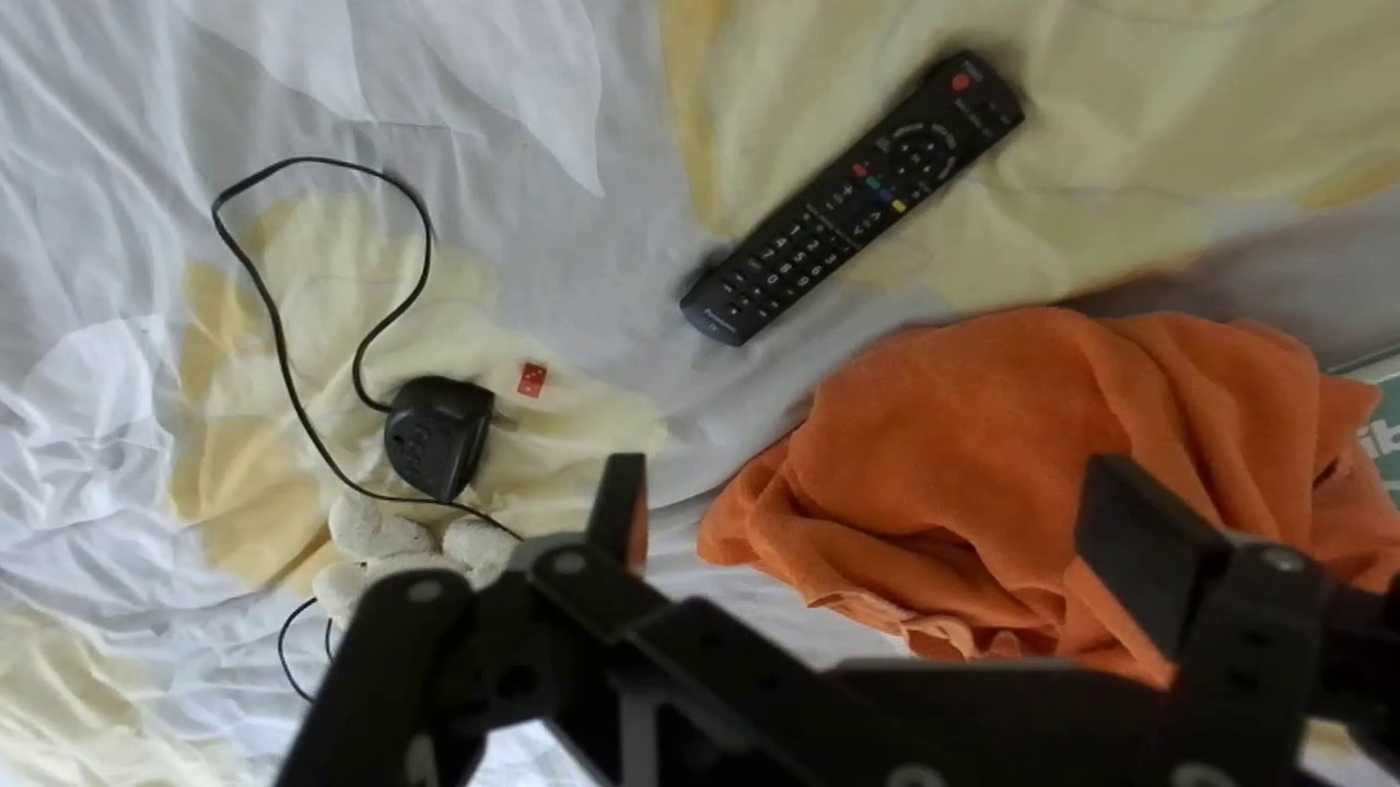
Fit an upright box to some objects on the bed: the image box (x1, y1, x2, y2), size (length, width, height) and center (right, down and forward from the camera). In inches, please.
black remote control: [680, 51, 1024, 346], [8.0, 1.9, 0.8], [2.9, -3.8, 17.2] in
black power adapter: [384, 376, 494, 502], [3.4, 2.8, 0.9], [-7.3, 1.1, 22.6] in

